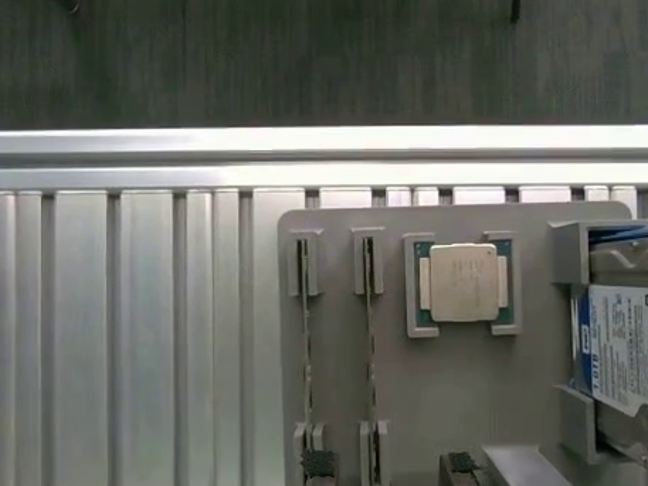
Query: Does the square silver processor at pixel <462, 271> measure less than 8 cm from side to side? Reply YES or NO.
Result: YES.
